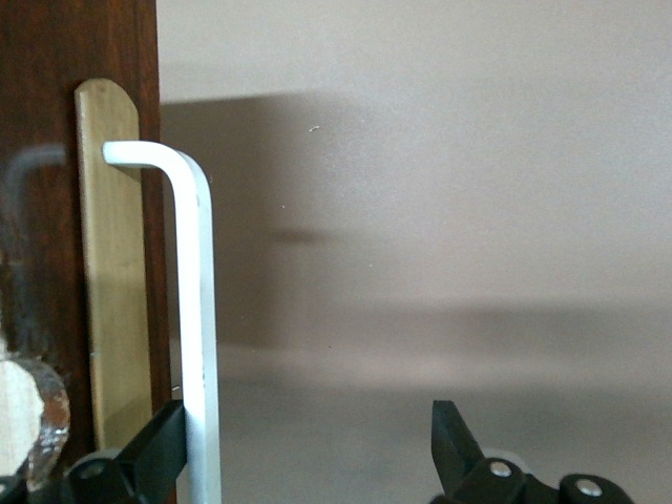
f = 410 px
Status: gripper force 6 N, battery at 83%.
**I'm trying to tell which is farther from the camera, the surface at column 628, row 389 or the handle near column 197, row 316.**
The surface at column 628, row 389.

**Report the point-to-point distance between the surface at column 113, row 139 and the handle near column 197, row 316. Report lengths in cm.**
Approximately 6.9 centimeters.

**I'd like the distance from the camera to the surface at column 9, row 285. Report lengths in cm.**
Approximately 11.7 centimeters.

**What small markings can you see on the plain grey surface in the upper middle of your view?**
A few small white specks

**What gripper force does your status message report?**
The reported gripper force is 6 N.

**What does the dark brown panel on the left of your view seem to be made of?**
Wood

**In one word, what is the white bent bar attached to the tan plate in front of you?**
Handle

